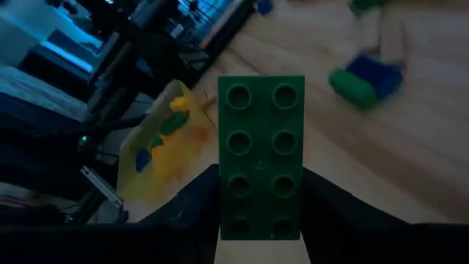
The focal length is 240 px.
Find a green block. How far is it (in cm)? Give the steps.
Position in the image: (261, 100)
Opposite edges: (261, 76), (261, 239)
Span in pixels = 239 - 76 = 163 px
Actual span ≈ 6.3 cm
Depth = focal length · actual span / span in pixels = 240 · 6.3 / 163 = 9.3 cm
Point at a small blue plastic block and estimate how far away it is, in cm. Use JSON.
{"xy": [382, 74], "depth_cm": 27.8}
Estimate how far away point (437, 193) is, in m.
0.213
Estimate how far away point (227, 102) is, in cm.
8.5
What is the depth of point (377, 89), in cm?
27.3
